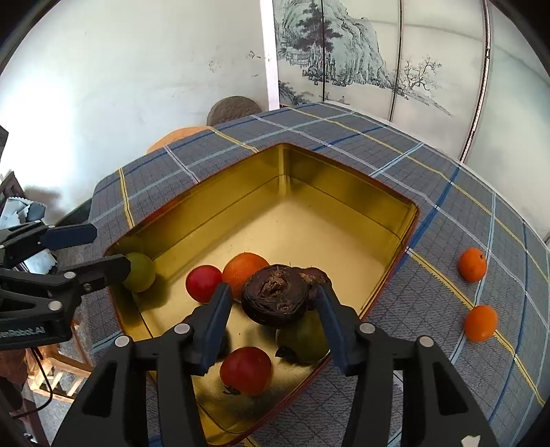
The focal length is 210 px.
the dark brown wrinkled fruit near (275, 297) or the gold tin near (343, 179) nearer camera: dark brown wrinkled fruit
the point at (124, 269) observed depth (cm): 11
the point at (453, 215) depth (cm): 21
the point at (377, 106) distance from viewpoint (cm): 88
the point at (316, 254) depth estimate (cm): 19
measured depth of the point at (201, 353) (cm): 6
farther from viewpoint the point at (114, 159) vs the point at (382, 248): point at (114, 159)
